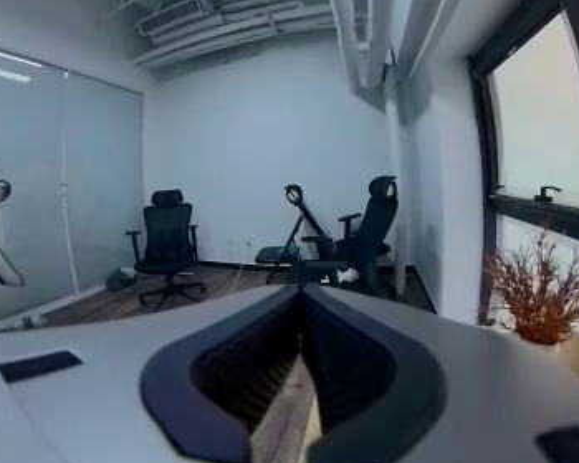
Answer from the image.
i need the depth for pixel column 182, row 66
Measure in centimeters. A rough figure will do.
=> 276 centimeters
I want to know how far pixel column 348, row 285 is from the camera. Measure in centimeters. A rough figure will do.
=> 165 centimeters
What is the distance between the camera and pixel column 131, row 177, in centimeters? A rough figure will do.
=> 286 centimeters
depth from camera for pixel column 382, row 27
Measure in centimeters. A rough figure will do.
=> 106 centimeters
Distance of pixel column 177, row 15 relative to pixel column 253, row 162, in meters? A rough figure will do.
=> 1.83 meters
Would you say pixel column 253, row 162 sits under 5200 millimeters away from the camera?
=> yes
